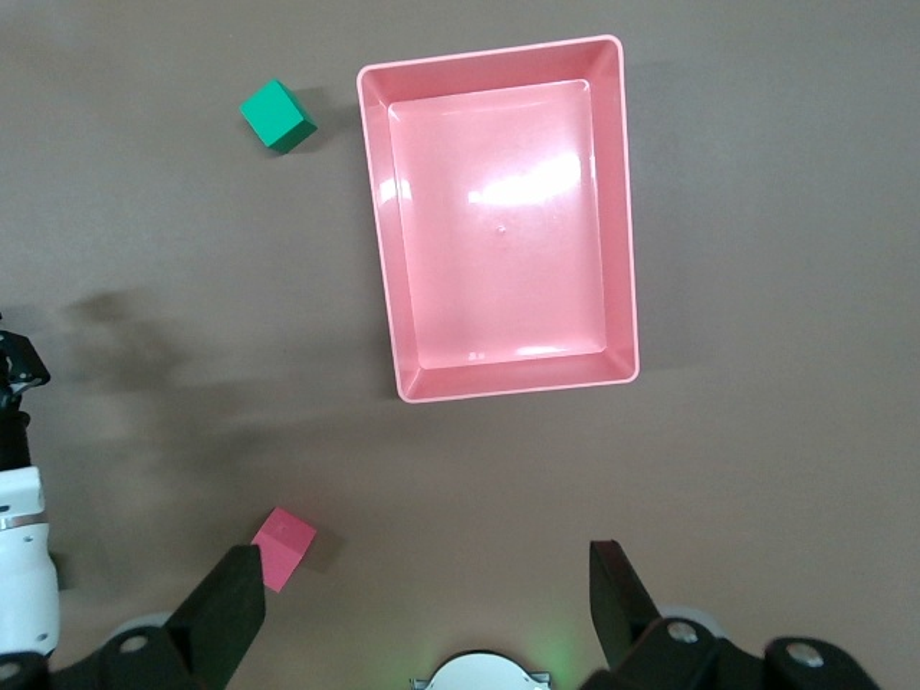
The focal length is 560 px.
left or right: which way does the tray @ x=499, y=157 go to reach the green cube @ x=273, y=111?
left
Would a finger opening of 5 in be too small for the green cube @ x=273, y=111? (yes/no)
no
